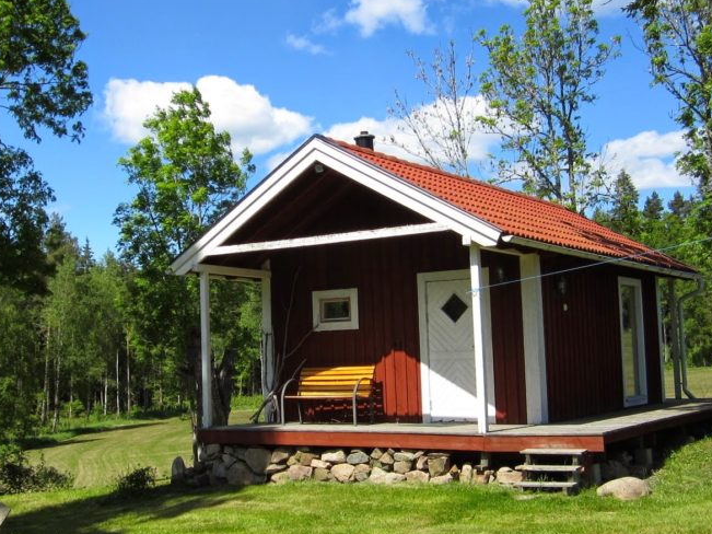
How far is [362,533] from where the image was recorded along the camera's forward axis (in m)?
7.56

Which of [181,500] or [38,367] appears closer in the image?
[181,500]

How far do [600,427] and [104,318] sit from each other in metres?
41.5

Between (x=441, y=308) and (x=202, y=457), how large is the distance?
3.70 meters

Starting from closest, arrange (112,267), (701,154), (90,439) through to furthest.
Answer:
(701,154), (90,439), (112,267)

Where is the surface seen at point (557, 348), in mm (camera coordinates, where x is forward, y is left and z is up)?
(11382, -2558, -1041)

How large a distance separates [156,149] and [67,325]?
26.0m

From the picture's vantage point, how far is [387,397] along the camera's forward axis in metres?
11.6

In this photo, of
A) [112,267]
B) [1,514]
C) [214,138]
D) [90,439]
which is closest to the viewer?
[1,514]

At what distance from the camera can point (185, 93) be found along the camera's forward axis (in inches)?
845

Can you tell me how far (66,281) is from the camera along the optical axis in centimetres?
4457

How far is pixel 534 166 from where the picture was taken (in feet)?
78.7

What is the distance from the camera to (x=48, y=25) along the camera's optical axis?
1764 centimetres

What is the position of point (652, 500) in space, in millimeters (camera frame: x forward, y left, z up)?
(8539, -2807, -2221)

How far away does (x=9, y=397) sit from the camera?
111ft

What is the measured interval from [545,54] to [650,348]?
1150 cm

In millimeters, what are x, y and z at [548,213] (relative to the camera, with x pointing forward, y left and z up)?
(13764, -2960, 819)

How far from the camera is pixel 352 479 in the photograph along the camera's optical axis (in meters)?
10.3

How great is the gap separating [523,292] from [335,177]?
282 cm

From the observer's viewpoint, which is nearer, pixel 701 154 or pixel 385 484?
pixel 385 484

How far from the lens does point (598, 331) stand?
1281 cm

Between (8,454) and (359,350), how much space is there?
24.5 ft
